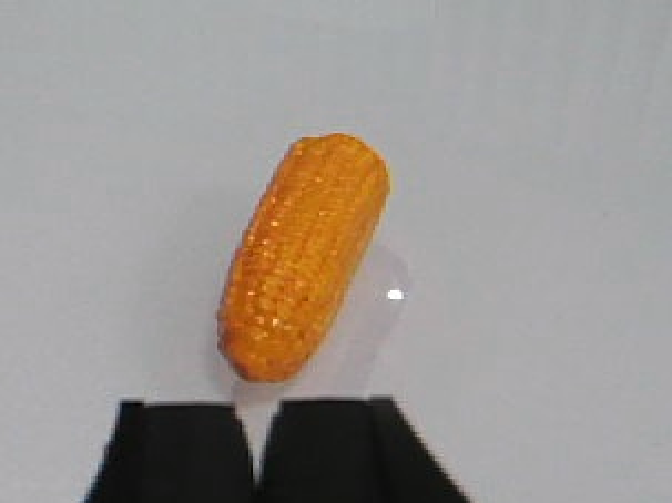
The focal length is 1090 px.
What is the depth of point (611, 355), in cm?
40.2
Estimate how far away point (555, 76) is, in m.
0.613
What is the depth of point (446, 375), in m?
0.389
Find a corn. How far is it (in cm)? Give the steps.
Location: (320, 207)
Opposite edges: (244, 233), (349, 280)
Size in pixels = √((349 - 244)² + (280 - 233)²) = 115 px
Real size ≈ 4.2 cm
Depth = focal length × real size / size in pixels = 1090 × 4.2 / 115 = 39.8 cm
